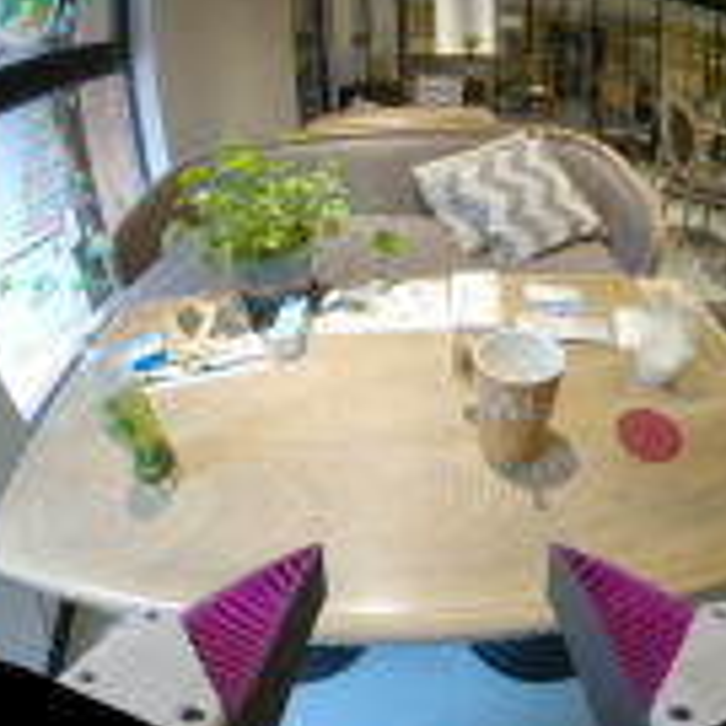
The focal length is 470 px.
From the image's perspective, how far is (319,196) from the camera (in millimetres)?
703

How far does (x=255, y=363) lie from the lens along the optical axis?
2.290 ft

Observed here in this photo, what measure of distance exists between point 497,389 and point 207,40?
8.074 feet

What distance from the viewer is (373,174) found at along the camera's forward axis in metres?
1.616

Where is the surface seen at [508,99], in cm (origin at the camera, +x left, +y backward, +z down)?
(-153.8, -457.8, -303.9)

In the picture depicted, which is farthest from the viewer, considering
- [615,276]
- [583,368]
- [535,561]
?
[615,276]

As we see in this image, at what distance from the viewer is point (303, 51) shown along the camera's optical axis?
3.549 metres

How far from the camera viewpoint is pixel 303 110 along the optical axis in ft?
12.774

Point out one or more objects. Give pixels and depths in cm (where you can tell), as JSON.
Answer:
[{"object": "clear glass", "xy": [658, 330]}, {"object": "patterned cushion", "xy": [513, 190], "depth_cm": 134.4}, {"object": "potted green plant", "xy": [260, 207], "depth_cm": 67.2}, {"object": "small red coaster", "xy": [648, 432], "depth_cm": 49.6}, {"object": "wooden table", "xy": [346, 475], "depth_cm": 51.1}]

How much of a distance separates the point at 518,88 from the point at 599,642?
5468 mm

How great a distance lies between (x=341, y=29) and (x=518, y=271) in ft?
14.012

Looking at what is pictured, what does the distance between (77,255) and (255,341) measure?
1213mm

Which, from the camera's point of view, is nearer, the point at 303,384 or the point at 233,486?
the point at 233,486

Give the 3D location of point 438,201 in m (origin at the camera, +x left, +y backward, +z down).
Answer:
(-0.240, -1.505, -0.545)

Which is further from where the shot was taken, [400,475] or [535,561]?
[400,475]

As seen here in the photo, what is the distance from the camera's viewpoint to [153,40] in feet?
4.855

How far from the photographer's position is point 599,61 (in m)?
4.631

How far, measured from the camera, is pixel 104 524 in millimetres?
482
